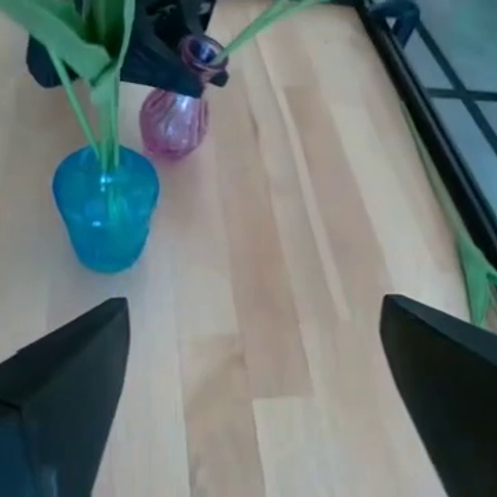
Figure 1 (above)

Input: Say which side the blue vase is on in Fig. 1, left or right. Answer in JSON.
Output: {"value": "left"}
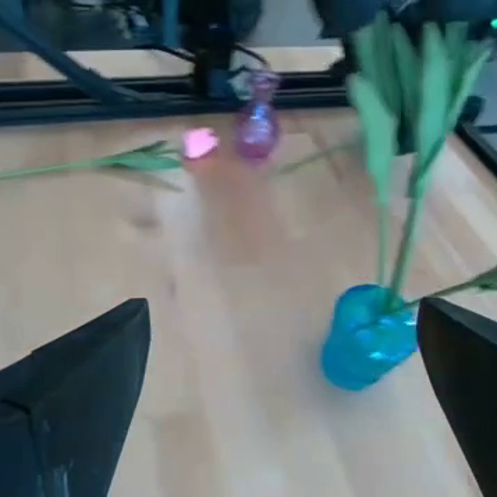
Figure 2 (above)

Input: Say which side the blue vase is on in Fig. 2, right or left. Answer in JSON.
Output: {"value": "right"}
